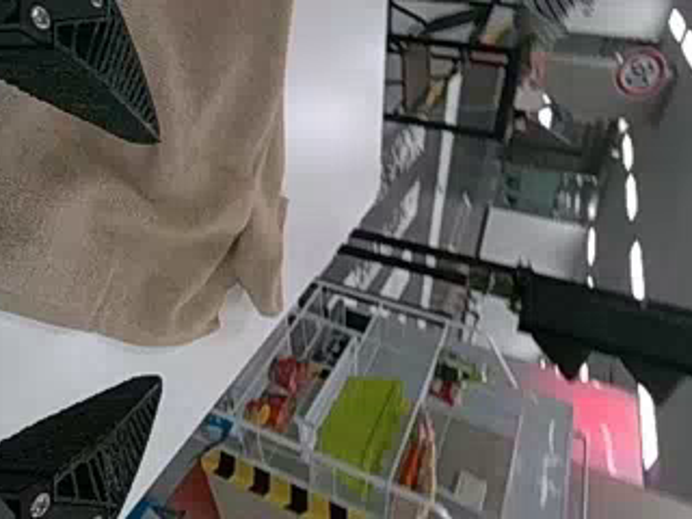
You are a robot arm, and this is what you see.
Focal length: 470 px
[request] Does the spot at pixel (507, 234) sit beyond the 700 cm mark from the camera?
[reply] yep
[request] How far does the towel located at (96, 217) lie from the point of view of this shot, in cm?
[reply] Looks like 34.6 cm.
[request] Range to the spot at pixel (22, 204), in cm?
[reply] It's about 29.2 cm away.
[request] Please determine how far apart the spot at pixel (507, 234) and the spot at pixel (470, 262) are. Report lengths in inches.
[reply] 382.1 in or so.
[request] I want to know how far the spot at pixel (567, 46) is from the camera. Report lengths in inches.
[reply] Around 358.6 in.
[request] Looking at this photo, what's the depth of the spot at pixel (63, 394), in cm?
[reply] 35.7 cm from the camera.
